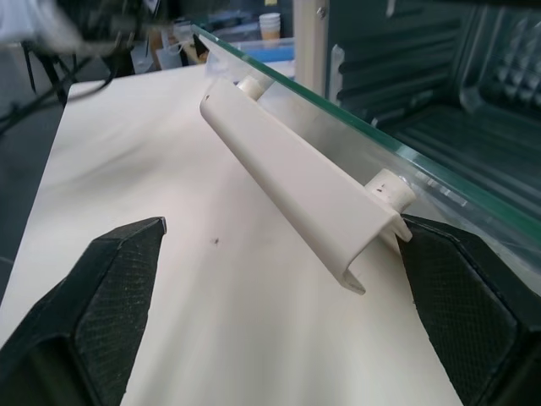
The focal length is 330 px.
Where in the image do you see the handle, and how far from the camera (in cm)? (296,182), 10.4 centimeters
